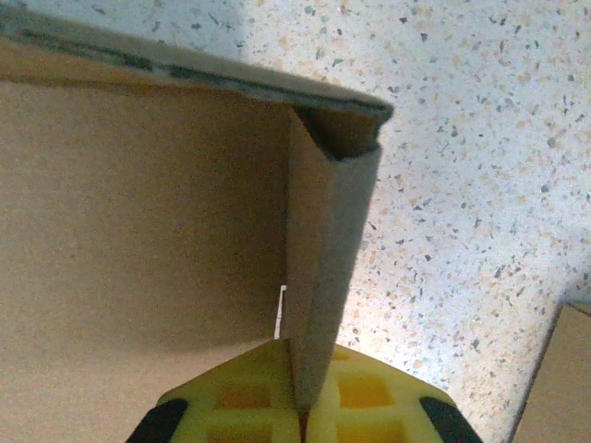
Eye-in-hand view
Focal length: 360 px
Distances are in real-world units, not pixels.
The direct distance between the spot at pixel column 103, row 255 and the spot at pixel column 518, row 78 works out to 14.4 centimeters.
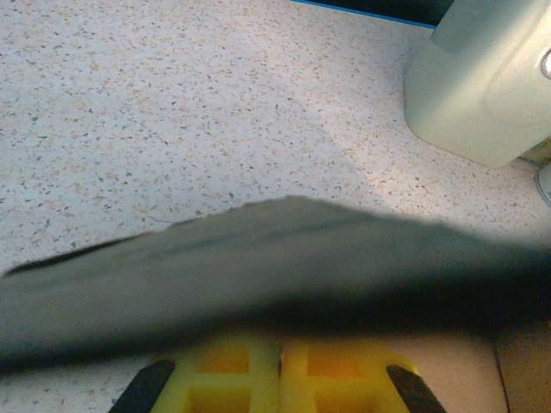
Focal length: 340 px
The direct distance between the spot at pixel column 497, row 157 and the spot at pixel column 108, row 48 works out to 36.6 centimeters.
